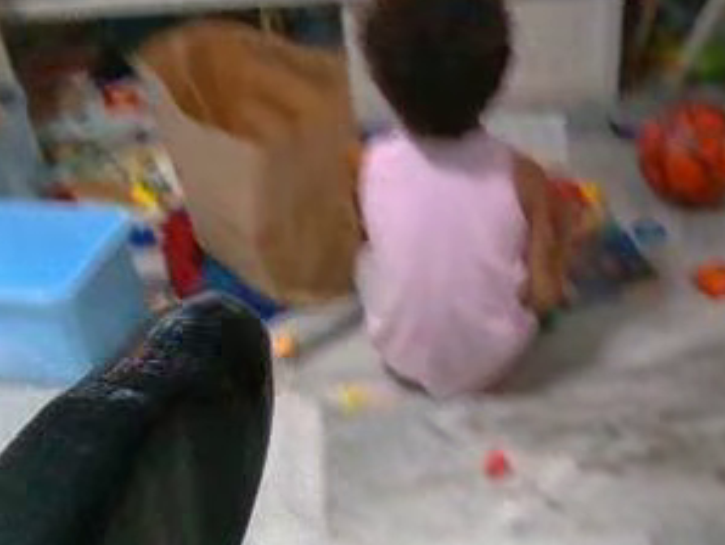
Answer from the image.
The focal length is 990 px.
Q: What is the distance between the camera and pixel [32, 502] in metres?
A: 0.07 metres
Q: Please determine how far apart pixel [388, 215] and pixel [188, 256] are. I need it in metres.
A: 0.48 metres
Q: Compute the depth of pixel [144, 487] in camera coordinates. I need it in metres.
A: 0.07 metres
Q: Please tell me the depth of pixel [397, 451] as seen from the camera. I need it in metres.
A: 1.28 metres
